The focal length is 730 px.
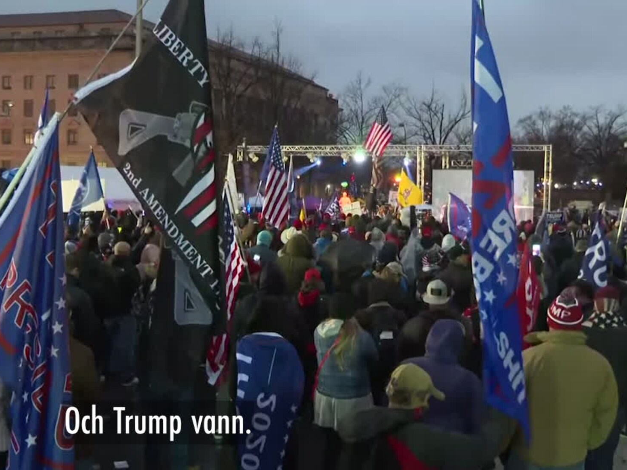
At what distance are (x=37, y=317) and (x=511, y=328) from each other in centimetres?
246

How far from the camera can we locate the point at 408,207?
1966cm

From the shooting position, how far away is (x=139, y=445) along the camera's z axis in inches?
263

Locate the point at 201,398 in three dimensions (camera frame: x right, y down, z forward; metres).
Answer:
(-0.87, 1.27, 5.71)

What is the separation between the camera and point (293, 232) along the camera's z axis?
1102cm

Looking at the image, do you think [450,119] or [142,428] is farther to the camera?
[450,119]

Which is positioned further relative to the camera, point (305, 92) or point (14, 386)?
point (305, 92)

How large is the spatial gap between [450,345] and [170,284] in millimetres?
1717

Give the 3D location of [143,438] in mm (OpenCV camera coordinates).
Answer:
(-1425, 1710, 6225)

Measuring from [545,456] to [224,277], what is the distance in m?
2.27

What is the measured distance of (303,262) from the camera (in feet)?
27.9

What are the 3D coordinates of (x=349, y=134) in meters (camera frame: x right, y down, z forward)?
(2.79, -7.70, 55.87)

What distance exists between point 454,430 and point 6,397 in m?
2.52

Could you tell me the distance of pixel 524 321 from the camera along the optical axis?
6.64 m

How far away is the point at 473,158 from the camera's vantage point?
4.03 meters

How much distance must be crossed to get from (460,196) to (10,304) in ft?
70.2

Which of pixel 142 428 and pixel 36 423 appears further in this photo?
pixel 142 428

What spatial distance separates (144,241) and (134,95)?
7804mm

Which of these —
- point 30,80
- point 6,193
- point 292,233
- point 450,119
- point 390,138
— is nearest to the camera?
point 6,193

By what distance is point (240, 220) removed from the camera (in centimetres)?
1540

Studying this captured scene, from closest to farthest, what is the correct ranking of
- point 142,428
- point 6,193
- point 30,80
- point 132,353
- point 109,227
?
point 6,193 → point 142,428 → point 132,353 → point 109,227 → point 30,80

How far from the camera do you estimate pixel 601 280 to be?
8237 mm

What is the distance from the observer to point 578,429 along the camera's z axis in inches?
172
